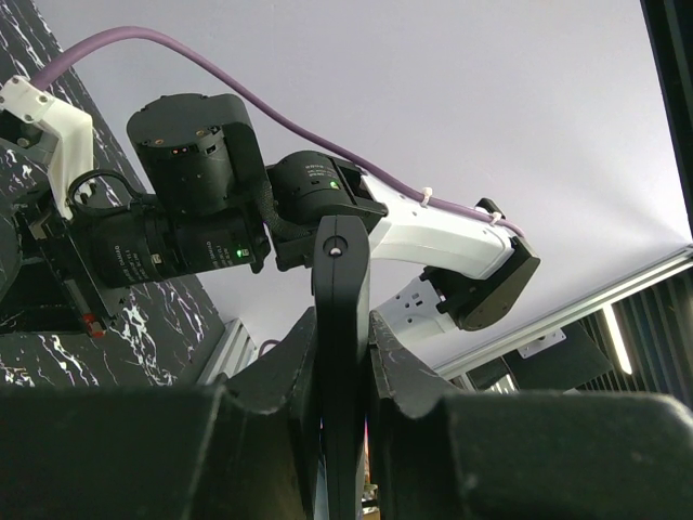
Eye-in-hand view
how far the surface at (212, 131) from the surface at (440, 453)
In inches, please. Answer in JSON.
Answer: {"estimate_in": 9.2}
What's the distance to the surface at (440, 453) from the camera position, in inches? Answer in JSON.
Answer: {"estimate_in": 1.7}
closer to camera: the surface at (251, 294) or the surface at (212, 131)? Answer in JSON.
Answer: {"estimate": "surface at (212, 131)"}
